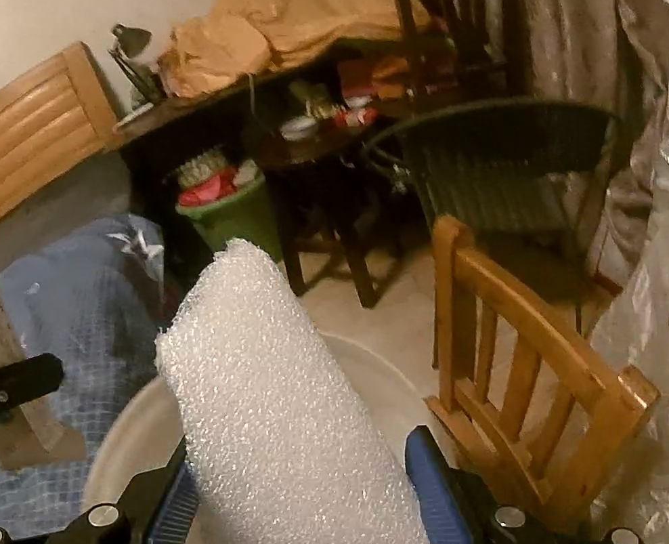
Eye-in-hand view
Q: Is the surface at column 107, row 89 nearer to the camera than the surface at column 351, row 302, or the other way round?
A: The surface at column 351, row 302 is nearer.
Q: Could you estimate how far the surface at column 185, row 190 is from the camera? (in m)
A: Close to 1.26 metres.
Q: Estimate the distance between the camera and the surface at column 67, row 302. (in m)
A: 0.54 metres from the camera.
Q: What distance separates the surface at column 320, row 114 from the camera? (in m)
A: I'd say 1.25 metres.
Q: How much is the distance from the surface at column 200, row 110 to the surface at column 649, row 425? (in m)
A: Straight line: 1.36 metres.
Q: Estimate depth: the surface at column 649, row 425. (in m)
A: 0.27 metres from the camera.
